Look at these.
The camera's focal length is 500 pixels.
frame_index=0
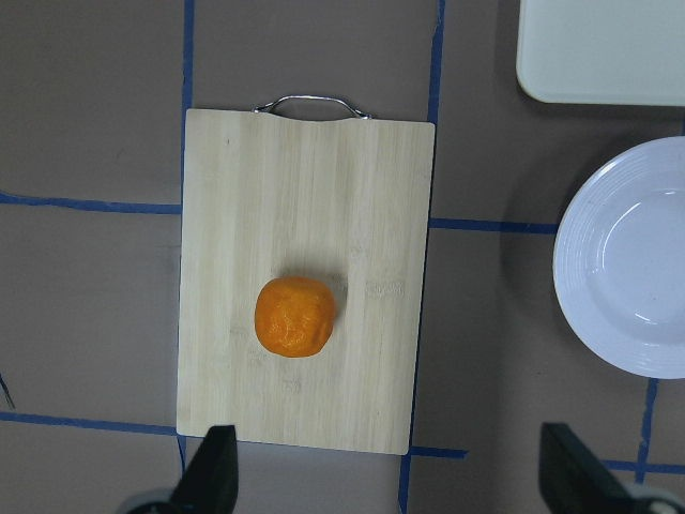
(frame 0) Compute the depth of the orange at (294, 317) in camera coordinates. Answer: 44 centimetres
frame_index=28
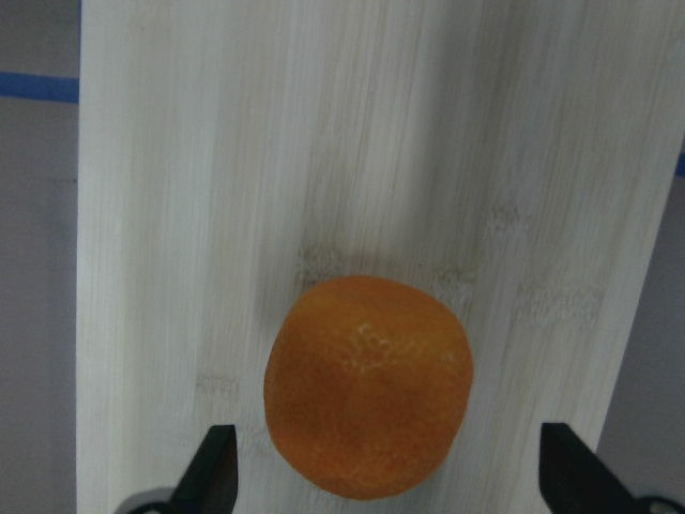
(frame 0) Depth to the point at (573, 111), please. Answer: 47 centimetres
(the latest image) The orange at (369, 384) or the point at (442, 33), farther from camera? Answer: the point at (442, 33)
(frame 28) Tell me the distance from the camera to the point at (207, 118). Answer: 18 centimetres
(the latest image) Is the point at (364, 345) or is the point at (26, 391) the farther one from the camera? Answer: the point at (26, 391)
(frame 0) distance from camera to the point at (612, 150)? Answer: 47 centimetres
